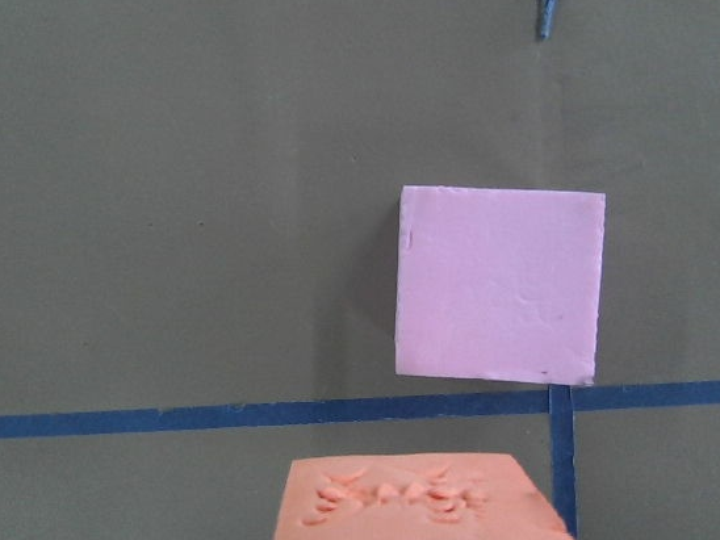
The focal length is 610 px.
Pixel 594,293 has a depth from the camera of 7.5 in.
Looking through the camera, pixel 108,1 is about 9.9 in away.
Seen from the camera, pixel 285,162 lies at a depth of 9.9 in.
Out of pixel 520,255 and pixel 45,68, the one further from the camera is pixel 45,68.
Measured point to point, pixel 285,162 and pixel 45,68 are 4.1 in apart.
The estimated depth of pixel 296,233 from the camera is 9.9 in.
From where the picture was taken, pixel 687,438 is about 9.8 in away.
